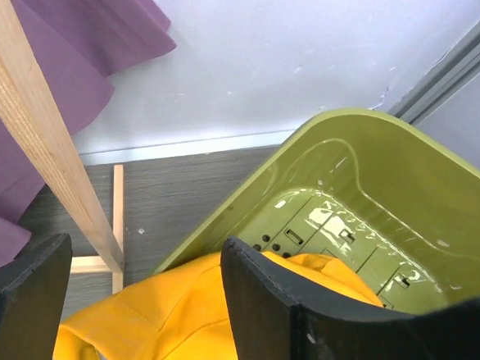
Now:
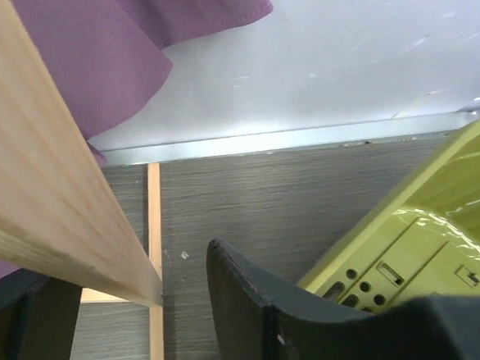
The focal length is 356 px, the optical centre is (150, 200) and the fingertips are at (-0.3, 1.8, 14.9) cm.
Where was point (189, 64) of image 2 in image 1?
[132, 85]
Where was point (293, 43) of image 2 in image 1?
[210, 69]
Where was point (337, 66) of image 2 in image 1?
[246, 86]
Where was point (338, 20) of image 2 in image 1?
[237, 54]
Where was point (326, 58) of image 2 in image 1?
[236, 80]
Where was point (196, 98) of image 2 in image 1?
[145, 111]
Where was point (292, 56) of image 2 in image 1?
[211, 79]
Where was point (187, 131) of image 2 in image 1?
[143, 138]
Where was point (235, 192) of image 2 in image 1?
[180, 183]
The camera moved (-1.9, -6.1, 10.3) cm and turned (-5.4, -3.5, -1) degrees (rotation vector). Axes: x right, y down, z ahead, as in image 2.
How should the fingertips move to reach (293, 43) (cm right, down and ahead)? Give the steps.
Match in image 1: (210, 69)
Lens distortion: small
Without the rotation = (210, 69) rotated by (5.4, 3.5, 1) degrees = (238, 29)
Parallax in x = 238 − 293 = -55 px
Pixels from centre = 238 − 150 = 88 px
Depth = (focal length × move right − pixels from centre × move ahead) ÷ parallax = (356 × (-1.9) − 88 × 10.3) ÷ (-55) = (-676.4 − 906.4) ÷ (-55) = -1582.8 ÷ (-55) = 28.8 cm
Right of the camera ≈ 11.7 cm
Down from the camera ≈ -12.8 cm
Offset = (right, down, depth) − fingertips = (11.7, -12.8, 28.8) − (-0.3, 1.8, 14.9) = (12.0, -14.6, 13.9) cm
Between the fingers? no
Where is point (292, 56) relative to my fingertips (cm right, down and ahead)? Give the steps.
Match in image 1: (211, 79)
Lens distortion: small
Without the rotation = (211, 79) rotated by (5.4, 3.5, 1) degrees = (239, 40)
Parallax in x = 239 − 292 = -53 px
Pixels from centre = 239 − 150 = 89 px
Depth = (focal length × move right − pixels from centre × move ahead) ÷ parallax = (356 × (-1.9) − 89 × 10.3) ÷ (-53) = (-676.4 − 916.7) ÷ (-53) = -1593.1 ÷ (-53) = 30.1 cm
Right of the camera = (x − centre x) × depth ÷ focal length = (292 − 150) × 30.1 ÷ 356 = 12.0 cm
Down from the camera = (y − centre y) × depth ÷ focal length = (56 − 200) × 30.1 ÷ 356 = -12.2 cm
Offset = (right, down, depth) − fingertips = (12.0, -12.2, 30.1) − (-0.3, 1.8, 14.9) = (12.3, -14.0, 15.2) cm
Between the fingers? no
